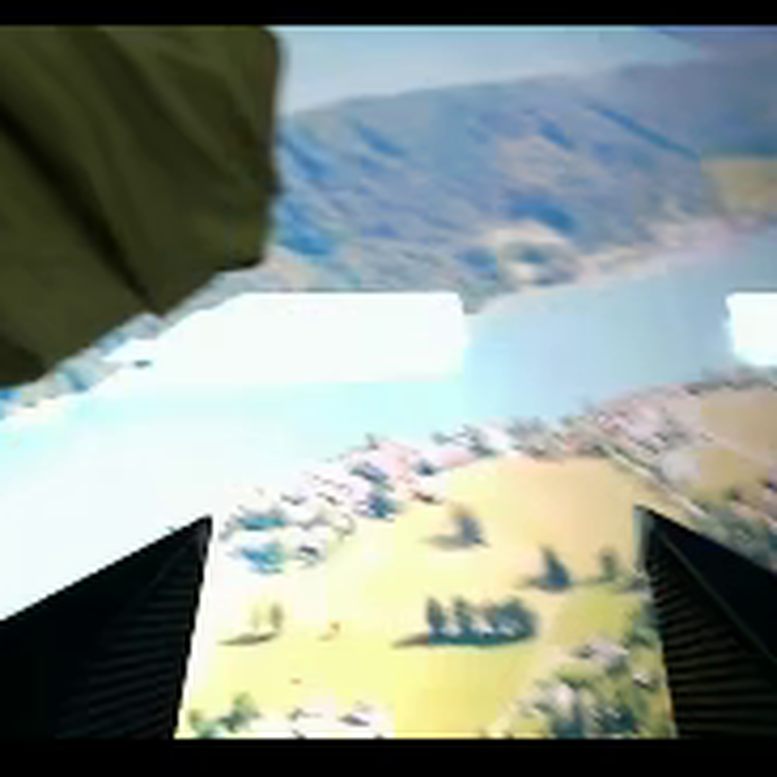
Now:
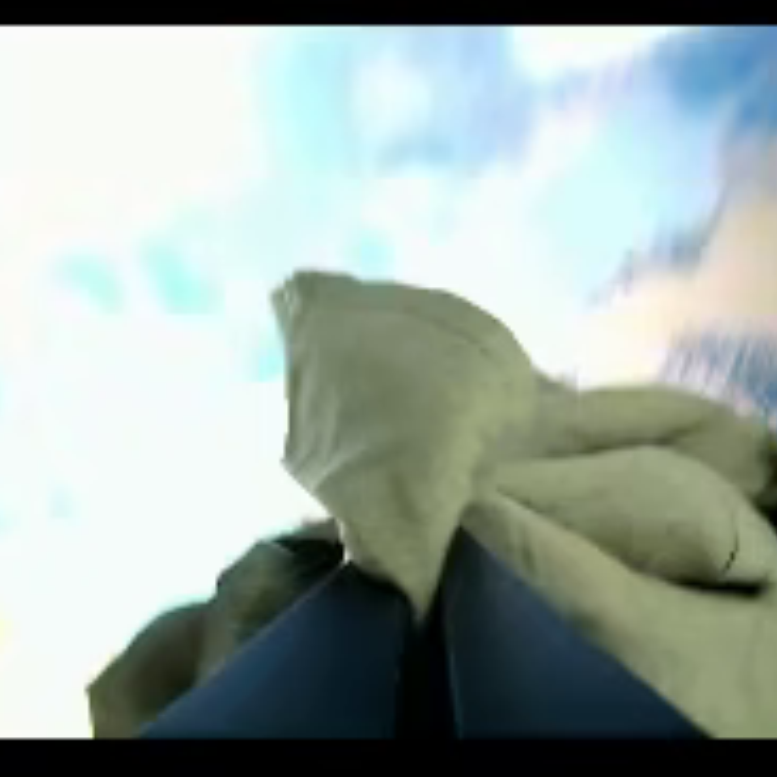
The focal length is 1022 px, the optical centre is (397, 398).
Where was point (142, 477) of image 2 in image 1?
[233, 340]
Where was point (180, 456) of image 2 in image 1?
[273, 337]
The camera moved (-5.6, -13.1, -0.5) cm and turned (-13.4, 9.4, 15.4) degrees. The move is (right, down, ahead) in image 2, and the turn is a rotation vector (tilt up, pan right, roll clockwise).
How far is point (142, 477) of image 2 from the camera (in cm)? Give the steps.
Same point in image 1: (233, 340)
Lens distortion: small
With the camera's turn undone = (233, 340) rotated by (13.4, -9.4, -15.4) degrees = (2, 161)
Disparity in y = 161 - 477 = -316 px
Pixels from centre = 161 - 398 = -237 px
Depth = (focal length × move down - pixels from centre × move ahead) / disparity = (1022 × (-13.1) - (-237) × (-0.5)) / (-316) = (-13388.2 - 118.5) / (-316) = -13506.7 / (-316) = 42.7 cm
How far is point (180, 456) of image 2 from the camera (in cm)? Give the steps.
Same point in image 1: (273, 337)
Lens distortion: small
With the camera's turn undone = (273, 337) rotated by (13.4, -9.4, -15.4) degrees = (44, 147)
Disparity in y = 147 - 456 = -309 px
Pixels from centre = 147 - 398 = -251 px
Depth = (focal length × move down - pixels from centre × move ahead) / disparity = (1022 × (-13.1) - (-251) × (-0.5)) / (-309) = (-13388.2 - 125.5) / (-309) = -13513.7 / (-309) = 43.7 cm
